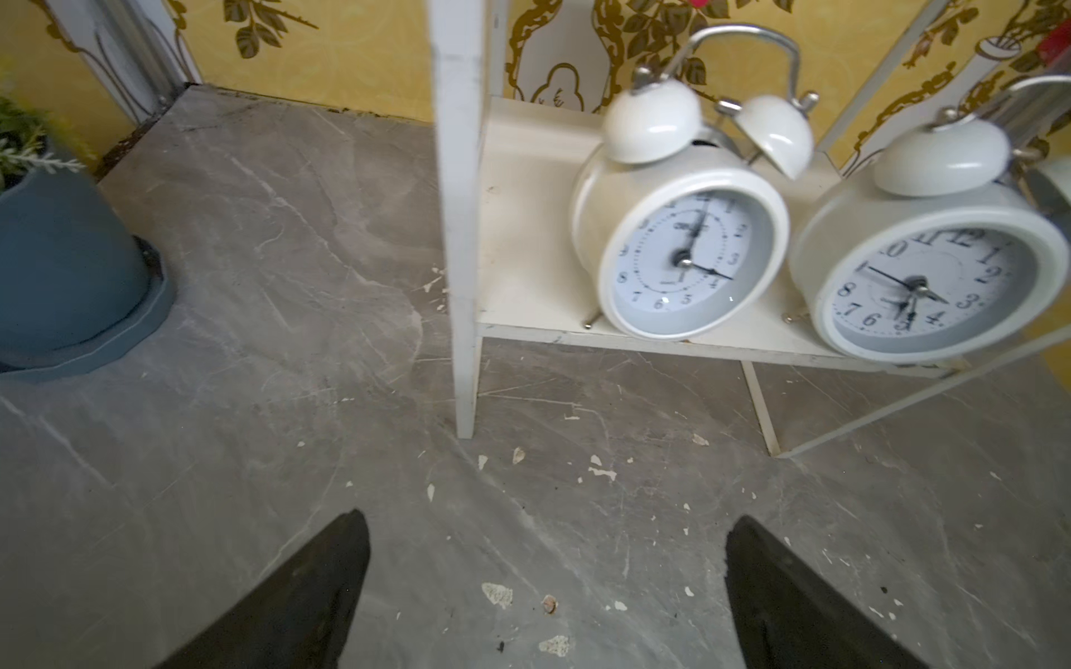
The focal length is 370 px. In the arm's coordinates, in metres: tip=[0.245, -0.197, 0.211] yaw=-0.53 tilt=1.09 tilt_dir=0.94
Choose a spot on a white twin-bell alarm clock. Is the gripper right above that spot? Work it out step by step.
White twin-bell alarm clock: pixel (678, 219)
Going straight down, the gripper lands at: (486, 577)
Gap right in the image ≈ 0.051 m
Gap up in the image ≈ 0.099 m
Image right, in the arm's axes = (cos(yaw), sin(yaw)) = (cos(-0.53), sin(-0.53)) = (0.863, -0.506)
Image up, in the arm's axes = (-sin(yaw), cos(yaw)) = (0.506, 0.863)
Move = gap right · image right + gap up · image up = 0.051 · (0.863, -0.506) + 0.099 · (0.506, 0.863) = (0.094, 0.060) m
Goal = tip + move = (0.245, -0.197) + (0.094, 0.060) = (0.339, -0.137) m
Distance to move = √(0.094² + 0.060²) = 0.112 m
Lined up (within 0.02 m)? 0.112 ≥ 0.02, so no
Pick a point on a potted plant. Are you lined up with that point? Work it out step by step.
Potted plant: pixel (95, 316)
Going straight down, the gripper lands at: (486, 577)
Gap right in the image ≈ -0.315 m
Gap up in the image ≈ 0.157 m
Image right, in the arm's axes = (cos(yaw), sin(yaw)) = (cos(-0.53), sin(-0.53)) = (0.863, -0.506)
Image up, in the arm's axes = (-sin(yaw), cos(yaw)) = (0.506, 0.863)
Move = gap right · image right + gap up · image up = -0.315 · (0.863, -0.506) + 0.157 · (0.506, 0.863) = (-0.192, 0.295) m
Goal = tip + move = (0.245, -0.197) + (-0.192, 0.295) = (0.053, 0.098) m
Distance to move = √((-0.192)² + 0.295²) = 0.352 m
Lined up (within 0.02 m)? 0.352 ≥ 0.02, so no
